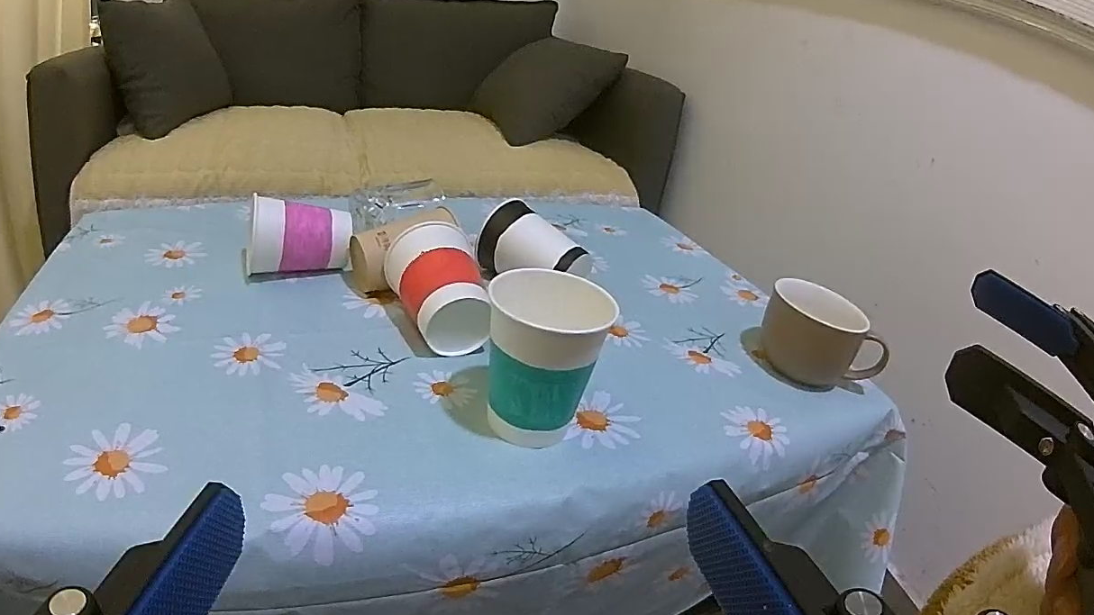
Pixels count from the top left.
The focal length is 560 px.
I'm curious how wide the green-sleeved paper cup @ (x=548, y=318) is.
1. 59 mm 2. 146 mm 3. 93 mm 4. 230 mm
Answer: 1. 59 mm
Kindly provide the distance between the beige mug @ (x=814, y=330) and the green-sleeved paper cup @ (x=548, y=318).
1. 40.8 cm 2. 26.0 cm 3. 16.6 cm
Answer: 2. 26.0 cm
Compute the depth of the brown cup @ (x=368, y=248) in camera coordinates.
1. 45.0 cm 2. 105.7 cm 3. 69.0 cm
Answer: 1. 45.0 cm
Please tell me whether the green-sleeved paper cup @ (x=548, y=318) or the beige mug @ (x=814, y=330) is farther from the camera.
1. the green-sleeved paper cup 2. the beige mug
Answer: 2. the beige mug
